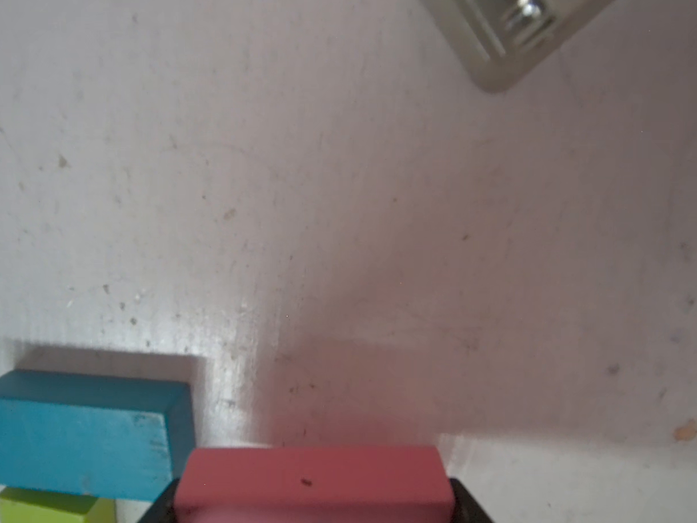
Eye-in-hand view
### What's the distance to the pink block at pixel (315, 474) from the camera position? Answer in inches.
roughly 3.3 inches

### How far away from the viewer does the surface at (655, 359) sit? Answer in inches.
roughly 4.0 inches

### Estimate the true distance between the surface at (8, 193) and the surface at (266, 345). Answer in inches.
roughly 3.1 inches

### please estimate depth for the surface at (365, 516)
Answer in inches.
roughly 3.1 inches

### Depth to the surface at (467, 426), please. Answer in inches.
roughly 4.3 inches

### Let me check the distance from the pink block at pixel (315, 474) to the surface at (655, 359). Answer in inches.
roughly 3.5 inches

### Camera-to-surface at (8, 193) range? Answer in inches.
roughly 3.8 inches

